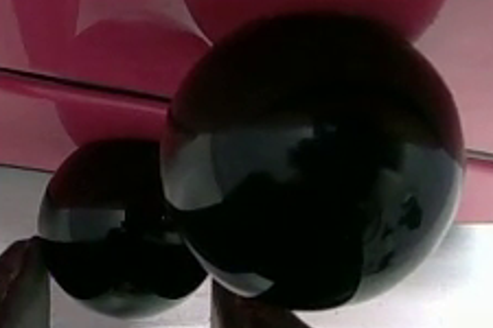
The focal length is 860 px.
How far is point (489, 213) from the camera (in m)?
0.169
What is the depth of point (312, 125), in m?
0.077
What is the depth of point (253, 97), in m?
0.080
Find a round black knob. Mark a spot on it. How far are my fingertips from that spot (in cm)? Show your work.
Where the fingertips would meet: pixel (130, 264), depth ≈ 14.9 cm
Round black knob: pixel (312, 143), depth ≈ 7.7 cm
Ahead = object depth − fingertip depth = 7.7 − 14.9 = -7.2 cm
Right of the fingertips ≈ 1.9 cm
Down from the fingertips ≈ -1.9 cm
Total distance = √(ahead² + right² + down²) = √((-7.2)² + 1.9² + (-1.9)²) = 7.7 cm
